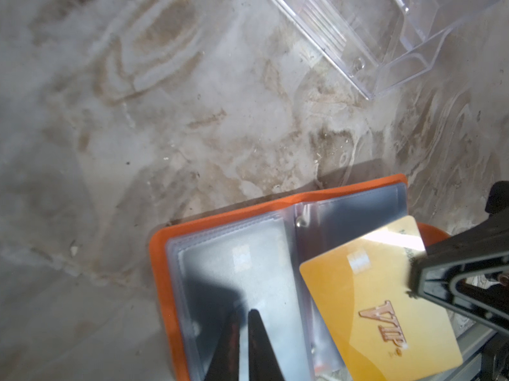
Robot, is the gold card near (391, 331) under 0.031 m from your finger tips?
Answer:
No
